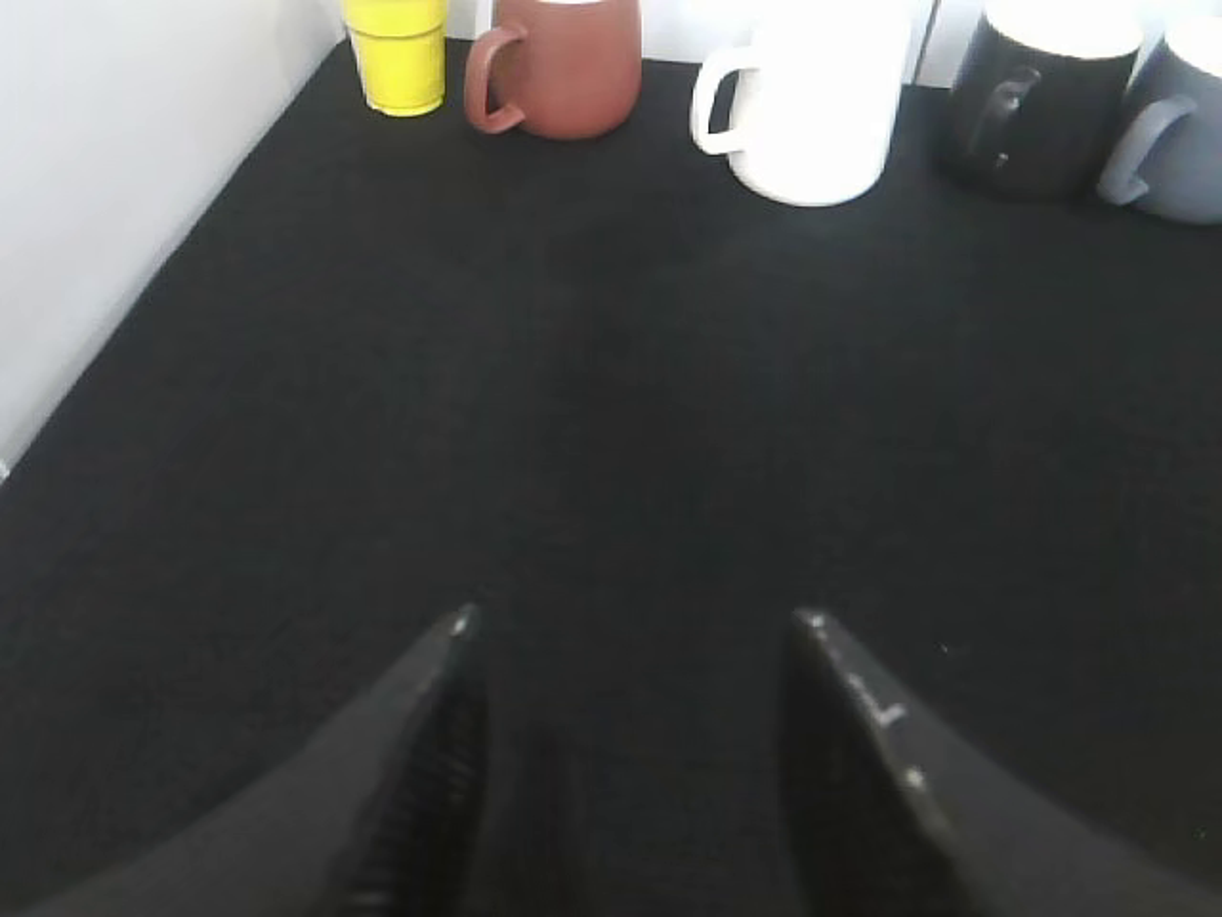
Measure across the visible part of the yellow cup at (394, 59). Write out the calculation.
Real size ≈ 5.2 cm
Endpoints: (356, 59), (445, 59)
Apparent size = 445 - 356 = 89 px
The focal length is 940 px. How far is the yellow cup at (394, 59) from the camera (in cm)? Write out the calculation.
Depth = focal length × real size / apparent size = 940 × 5.2 / 89 = 54.9 cm
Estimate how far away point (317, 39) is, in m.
0.607
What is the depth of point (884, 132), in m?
0.509
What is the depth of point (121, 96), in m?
0.423
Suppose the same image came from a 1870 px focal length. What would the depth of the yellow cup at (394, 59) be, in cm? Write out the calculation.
Depth = focal length × real size / apparent size = 1870 × 5.2 / 89 = 109.3 cm
